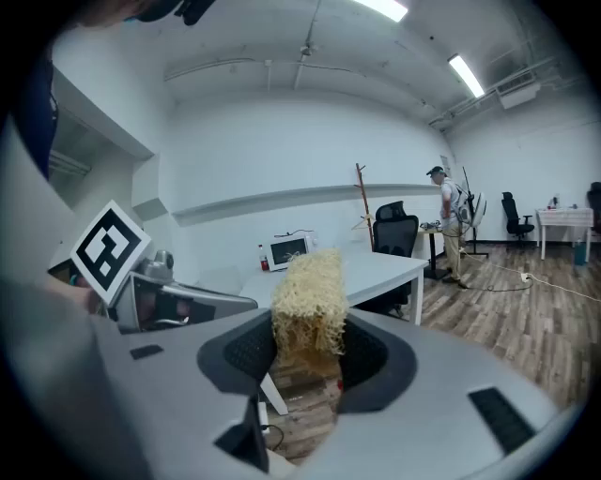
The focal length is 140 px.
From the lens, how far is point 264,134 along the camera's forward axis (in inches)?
55.25

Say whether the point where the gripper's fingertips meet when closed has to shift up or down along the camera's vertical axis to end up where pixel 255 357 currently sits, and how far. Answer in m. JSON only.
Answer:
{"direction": "down", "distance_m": 0.023}

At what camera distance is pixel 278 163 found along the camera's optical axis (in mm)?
1438

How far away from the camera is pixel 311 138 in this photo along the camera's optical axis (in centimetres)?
151.1

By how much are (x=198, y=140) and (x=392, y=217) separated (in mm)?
2276

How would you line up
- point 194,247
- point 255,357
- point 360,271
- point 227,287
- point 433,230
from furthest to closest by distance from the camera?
1. point 433,230
2. point 194,247
3. point 227,287
4. point 360,271
5. point 255,357

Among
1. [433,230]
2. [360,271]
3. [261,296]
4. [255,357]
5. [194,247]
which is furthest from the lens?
[433,230]

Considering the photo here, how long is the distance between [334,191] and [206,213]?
60.42 inches

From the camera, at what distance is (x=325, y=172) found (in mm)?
1539

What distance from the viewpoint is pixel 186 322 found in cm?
9.3

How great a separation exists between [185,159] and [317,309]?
6.624 ft

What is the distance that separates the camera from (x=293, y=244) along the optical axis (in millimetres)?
1103

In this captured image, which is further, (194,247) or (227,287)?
(194,247)

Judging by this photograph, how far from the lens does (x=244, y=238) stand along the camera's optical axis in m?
1.48

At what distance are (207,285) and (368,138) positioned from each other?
2658 millimetres

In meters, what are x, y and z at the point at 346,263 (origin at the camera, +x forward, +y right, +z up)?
(0.926, 0.279, -0.174)

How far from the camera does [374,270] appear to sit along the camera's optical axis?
2.282 ft

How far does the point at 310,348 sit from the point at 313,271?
5.6 centimetres

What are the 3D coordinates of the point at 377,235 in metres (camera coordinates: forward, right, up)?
(1.365, 0.744, 0.024)

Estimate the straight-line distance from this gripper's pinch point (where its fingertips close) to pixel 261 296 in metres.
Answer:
0.62

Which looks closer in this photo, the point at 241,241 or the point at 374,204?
the point at 241,241

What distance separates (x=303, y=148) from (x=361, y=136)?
0.89m

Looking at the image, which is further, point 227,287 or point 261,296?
point 227,287

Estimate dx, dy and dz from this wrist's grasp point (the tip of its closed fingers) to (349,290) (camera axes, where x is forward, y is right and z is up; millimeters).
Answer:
(439, 192, -160)

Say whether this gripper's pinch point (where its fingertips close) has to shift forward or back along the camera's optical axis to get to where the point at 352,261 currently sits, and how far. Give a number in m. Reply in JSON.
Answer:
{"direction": "forward", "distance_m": 0.857}

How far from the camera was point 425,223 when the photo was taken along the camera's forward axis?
6.024 ft

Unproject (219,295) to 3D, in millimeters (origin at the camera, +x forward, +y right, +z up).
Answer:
(126, -87, -59)
